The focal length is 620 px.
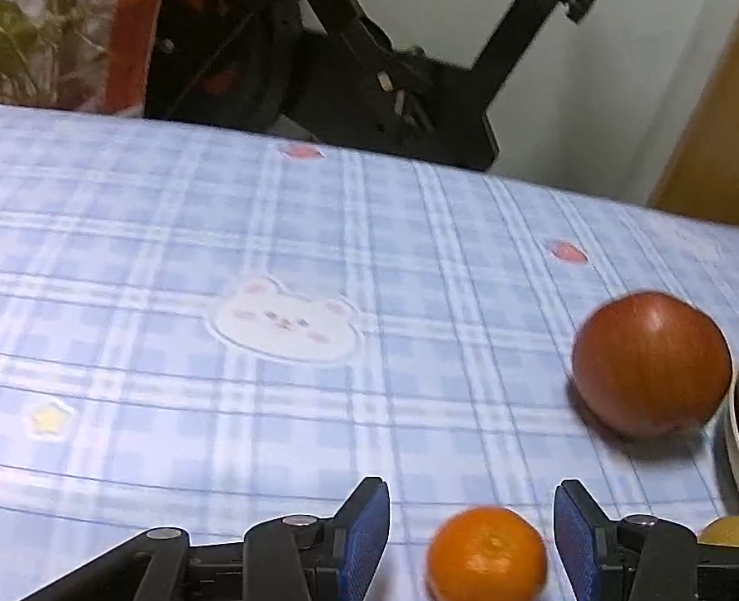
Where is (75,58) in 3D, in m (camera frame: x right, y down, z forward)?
(-0.490, -0.393, 0.878)

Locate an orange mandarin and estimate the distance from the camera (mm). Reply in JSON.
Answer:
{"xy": [487, 564], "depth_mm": 168}

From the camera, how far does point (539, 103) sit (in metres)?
1.26

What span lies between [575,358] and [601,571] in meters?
0.18

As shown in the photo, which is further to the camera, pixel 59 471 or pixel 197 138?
pixel 197 138

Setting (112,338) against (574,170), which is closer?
(112,338)

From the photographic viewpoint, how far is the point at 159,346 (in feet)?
0.81

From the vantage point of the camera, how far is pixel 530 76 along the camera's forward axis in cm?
123.0

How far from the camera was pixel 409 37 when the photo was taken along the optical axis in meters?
1.27

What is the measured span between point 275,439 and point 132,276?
11.3 centimetres

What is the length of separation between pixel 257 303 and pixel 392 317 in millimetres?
63

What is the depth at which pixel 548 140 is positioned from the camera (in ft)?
4.25

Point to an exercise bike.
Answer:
(424,93)

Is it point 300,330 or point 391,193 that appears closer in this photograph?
point 300,330

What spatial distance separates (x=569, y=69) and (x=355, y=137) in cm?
48.1

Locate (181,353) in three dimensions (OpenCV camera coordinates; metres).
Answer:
(-0.078, 0.020, 0.246)

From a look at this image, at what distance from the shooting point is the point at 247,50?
1.08m

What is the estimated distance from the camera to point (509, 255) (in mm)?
357

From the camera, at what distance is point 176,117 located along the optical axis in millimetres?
1214
